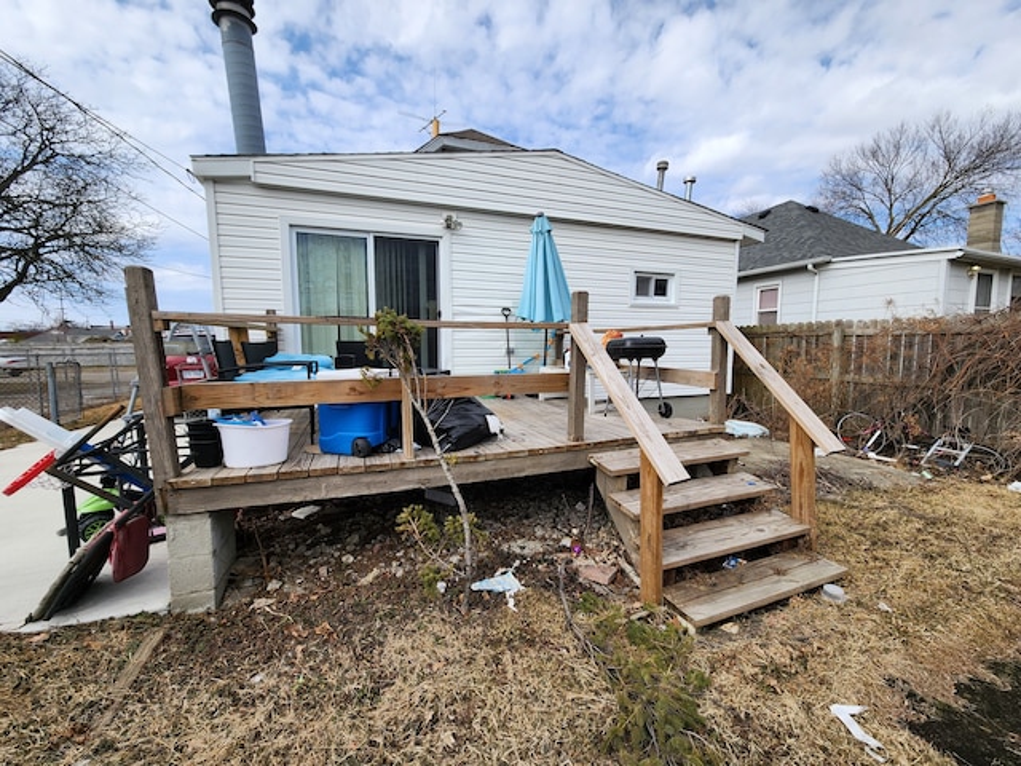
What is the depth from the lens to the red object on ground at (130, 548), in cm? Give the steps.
Edges: (131, 517), (129, 578)
True size across the view ≈ 33.3 cm
Size in the image = √((131 - 129)² + (578 - 517)²) = 61 px
Focal length ≈ 430 px
Depth = focal length · true size / size in the image = 430 · 33.3 / 61 = 234.7 cm
